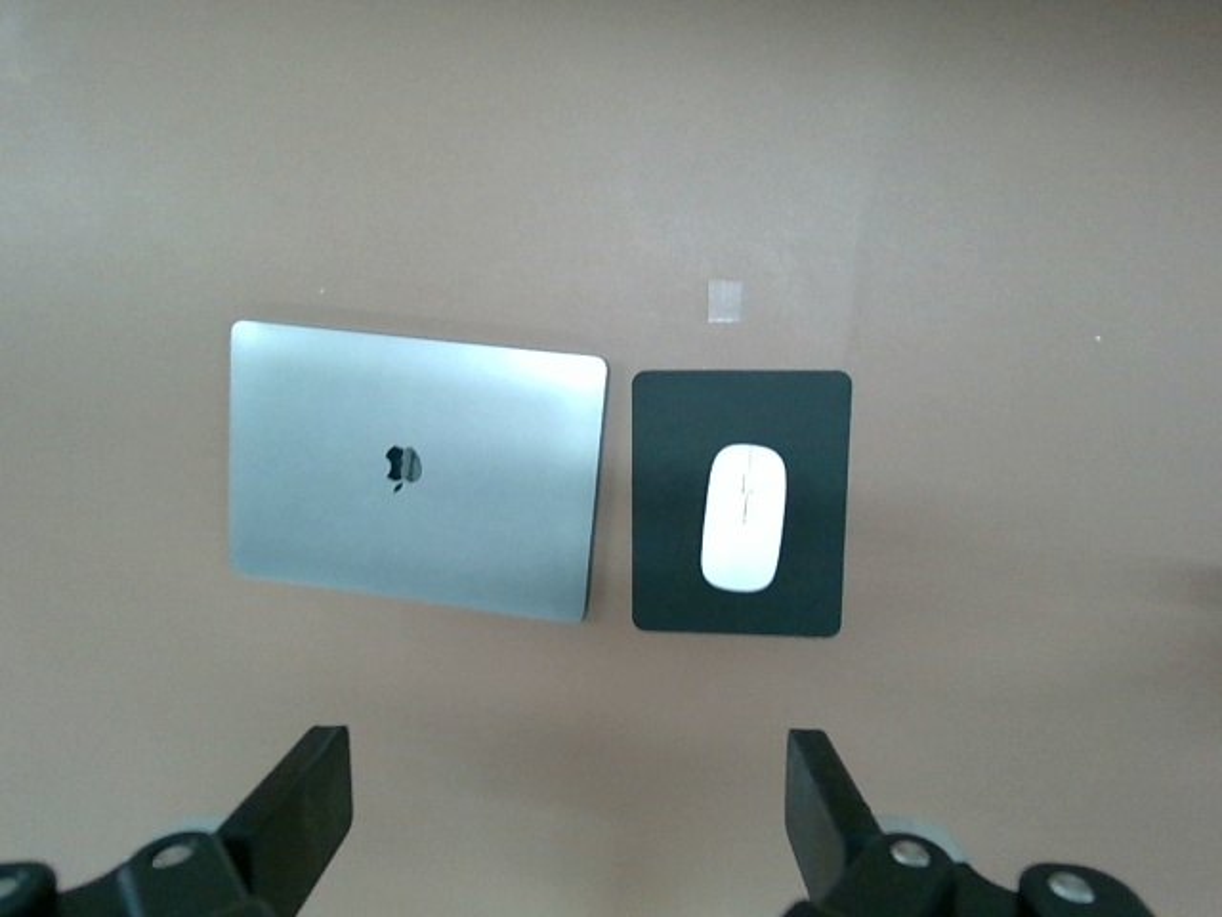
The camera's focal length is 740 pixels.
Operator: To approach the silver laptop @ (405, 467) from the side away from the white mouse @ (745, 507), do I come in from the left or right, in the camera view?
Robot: left
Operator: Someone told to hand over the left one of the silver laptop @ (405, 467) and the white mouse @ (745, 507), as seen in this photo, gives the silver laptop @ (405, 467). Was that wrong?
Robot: no
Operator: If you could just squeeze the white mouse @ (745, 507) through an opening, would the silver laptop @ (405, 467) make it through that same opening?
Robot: no
